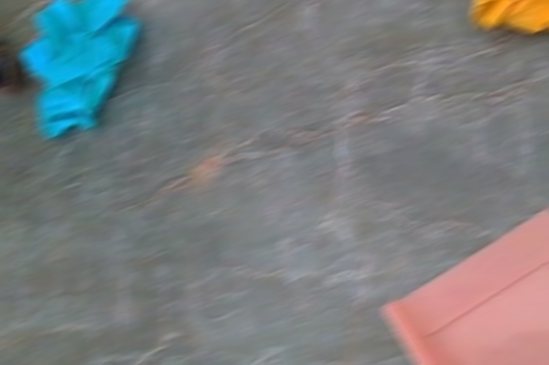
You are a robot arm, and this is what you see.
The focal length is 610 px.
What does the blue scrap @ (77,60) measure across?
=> Looks like 0.045 metres.
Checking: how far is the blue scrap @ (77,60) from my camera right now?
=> Maybe 0.269 metres.
